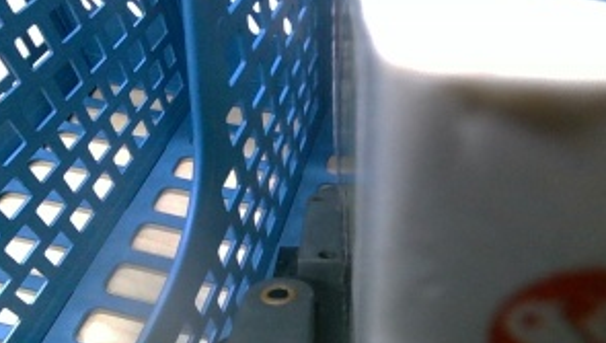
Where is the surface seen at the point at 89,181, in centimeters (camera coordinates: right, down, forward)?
(-9.6, 0.5, 21.0)

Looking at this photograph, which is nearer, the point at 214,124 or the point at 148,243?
the point at 214,124

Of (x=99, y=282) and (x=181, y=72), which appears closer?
(x=99, y=282)

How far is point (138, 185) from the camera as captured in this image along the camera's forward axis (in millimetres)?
245

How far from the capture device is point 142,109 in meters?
0.238

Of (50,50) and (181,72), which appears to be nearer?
(50,50)

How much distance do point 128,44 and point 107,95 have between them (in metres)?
0.027

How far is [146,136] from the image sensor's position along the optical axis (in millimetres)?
246

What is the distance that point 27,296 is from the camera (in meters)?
0.195

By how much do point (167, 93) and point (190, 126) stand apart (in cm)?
2.3

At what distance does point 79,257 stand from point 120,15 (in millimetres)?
111

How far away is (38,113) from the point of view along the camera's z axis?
0.179m

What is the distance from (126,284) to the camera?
0.693ft

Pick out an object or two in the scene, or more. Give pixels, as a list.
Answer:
- white box (561, 218)

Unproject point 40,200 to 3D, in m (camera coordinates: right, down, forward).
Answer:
(-0.103, 0.012, 0.183)

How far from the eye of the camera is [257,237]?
185 mm

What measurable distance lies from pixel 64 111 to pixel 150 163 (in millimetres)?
67

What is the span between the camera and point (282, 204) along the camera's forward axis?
21.5 centimetres
